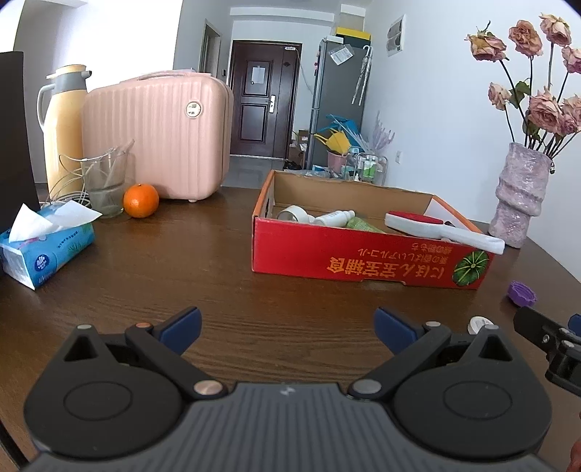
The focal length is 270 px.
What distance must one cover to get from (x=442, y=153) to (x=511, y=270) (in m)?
1.016

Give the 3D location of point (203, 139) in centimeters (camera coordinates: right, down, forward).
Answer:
(-14.3, -17.3, 41.9)

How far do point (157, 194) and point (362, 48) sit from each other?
298.5 centimetres

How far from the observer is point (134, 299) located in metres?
0.244

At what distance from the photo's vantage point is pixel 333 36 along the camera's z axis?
8.155ft

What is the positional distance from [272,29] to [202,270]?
4.762 meters

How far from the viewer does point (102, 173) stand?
380mm

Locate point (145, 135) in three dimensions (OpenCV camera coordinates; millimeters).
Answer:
(-251, -187, 403)

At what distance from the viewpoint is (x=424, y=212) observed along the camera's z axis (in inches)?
19.63

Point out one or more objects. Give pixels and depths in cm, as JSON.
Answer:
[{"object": "red-and-white lint brush", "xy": [435, 226], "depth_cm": 31.9}, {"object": "white tape roll", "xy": [294, 212], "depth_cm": 37.6}, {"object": "red cardboard box", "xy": [363, 254], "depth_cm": 29.4}, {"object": "dark wooden bench", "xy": [217, 254], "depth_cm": 33.9}, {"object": "small white bottle", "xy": [334, 218], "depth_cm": 41.7}]

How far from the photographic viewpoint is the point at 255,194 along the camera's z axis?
0.557 m

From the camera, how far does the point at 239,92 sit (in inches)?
159.25

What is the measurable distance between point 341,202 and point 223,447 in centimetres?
48.6

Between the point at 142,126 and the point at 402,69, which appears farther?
the point at 402,69

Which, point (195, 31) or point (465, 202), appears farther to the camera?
point (195, 31)

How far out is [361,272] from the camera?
1.009 ft

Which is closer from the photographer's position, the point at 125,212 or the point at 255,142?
the point at 125,212

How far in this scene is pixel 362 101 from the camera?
261.9 cm
